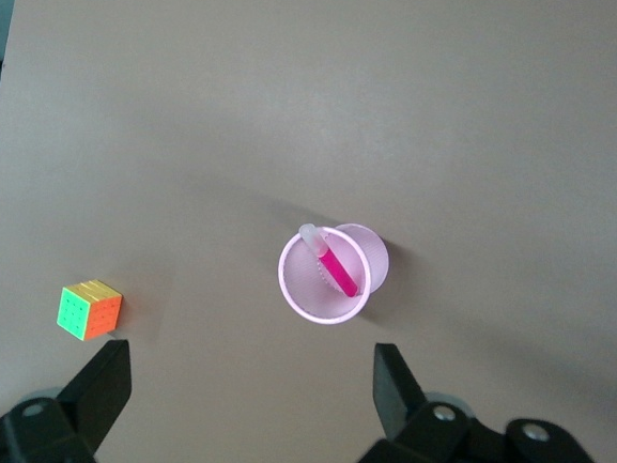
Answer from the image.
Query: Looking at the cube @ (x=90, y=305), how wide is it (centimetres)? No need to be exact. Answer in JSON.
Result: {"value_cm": 8}
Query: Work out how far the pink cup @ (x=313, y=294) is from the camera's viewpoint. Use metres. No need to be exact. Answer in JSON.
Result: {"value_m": 0.44}
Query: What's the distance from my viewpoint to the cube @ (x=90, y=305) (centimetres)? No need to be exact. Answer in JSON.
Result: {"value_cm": 58}
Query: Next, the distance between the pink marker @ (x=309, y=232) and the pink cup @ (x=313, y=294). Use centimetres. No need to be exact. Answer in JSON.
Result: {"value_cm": 10}
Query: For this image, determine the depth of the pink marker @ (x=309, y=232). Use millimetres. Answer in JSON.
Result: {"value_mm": 370}
